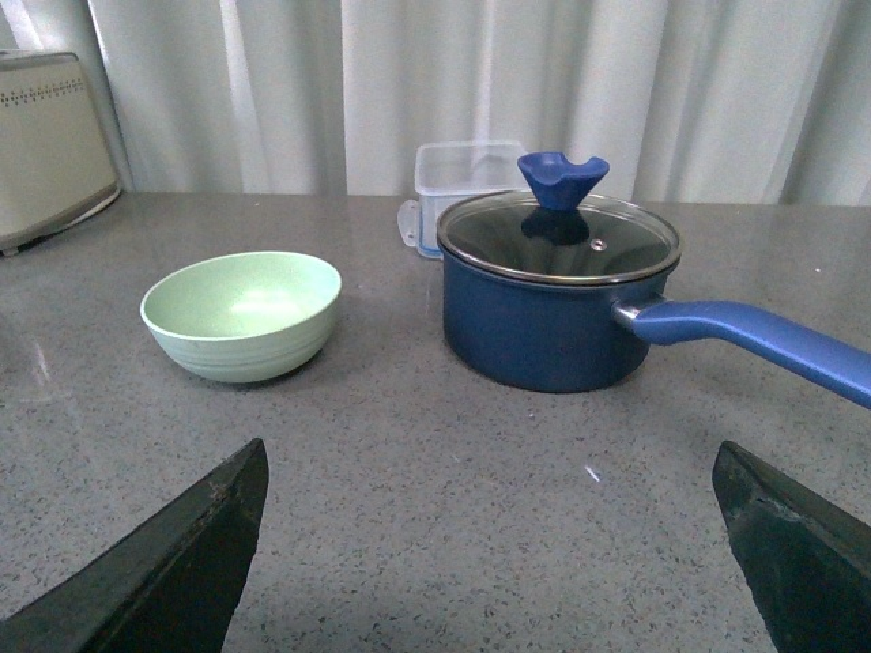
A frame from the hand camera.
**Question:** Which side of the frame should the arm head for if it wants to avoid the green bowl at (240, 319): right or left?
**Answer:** right

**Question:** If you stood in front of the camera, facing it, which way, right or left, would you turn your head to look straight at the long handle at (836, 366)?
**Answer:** left

